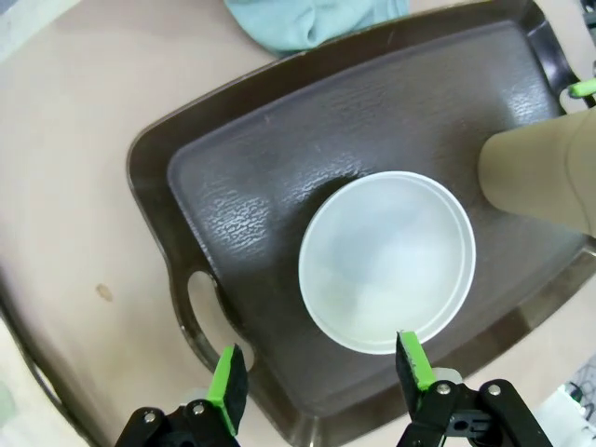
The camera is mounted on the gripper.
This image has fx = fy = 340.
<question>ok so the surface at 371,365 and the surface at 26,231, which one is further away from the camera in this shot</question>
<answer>The surface at 371,365</answer>
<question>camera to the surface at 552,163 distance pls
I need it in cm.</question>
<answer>14.9cm</answer>
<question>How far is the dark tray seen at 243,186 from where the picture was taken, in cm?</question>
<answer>23.3cm</answer>
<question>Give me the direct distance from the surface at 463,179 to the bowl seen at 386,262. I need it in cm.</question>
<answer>9.6cm</answer>
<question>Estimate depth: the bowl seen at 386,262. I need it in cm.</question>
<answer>22.9cm</answer>
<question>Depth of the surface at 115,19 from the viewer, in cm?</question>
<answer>19.2cm</answer>
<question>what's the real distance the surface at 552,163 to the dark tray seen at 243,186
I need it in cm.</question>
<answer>20.0cm</answer>
